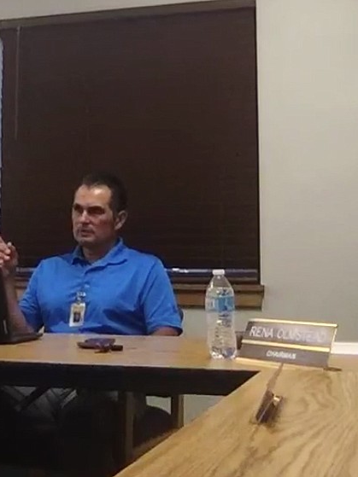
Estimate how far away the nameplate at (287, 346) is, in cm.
149.8
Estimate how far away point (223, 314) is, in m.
1.655
